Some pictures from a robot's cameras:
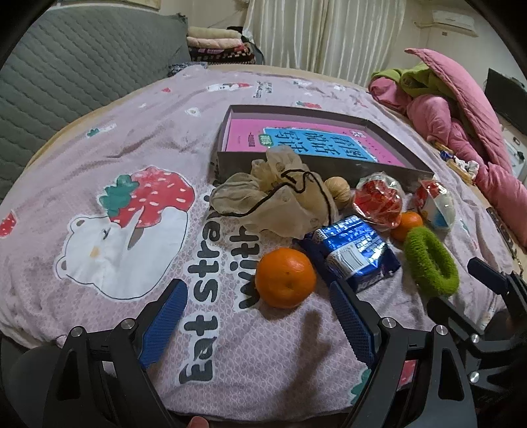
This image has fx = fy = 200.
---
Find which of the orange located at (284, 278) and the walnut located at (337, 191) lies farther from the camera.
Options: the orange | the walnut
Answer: the walnut
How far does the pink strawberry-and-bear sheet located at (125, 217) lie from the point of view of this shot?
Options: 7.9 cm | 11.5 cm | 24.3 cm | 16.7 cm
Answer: 16.7 cm
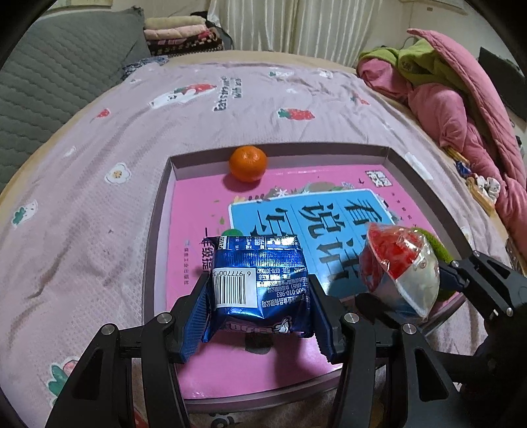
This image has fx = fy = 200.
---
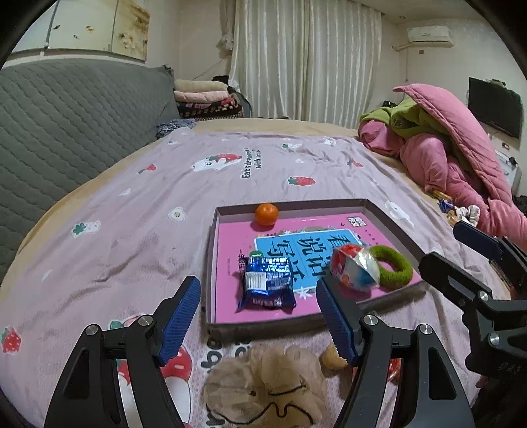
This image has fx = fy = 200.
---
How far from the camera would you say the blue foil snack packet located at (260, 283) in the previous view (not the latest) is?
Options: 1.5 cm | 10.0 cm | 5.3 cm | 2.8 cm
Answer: 10.0 cm
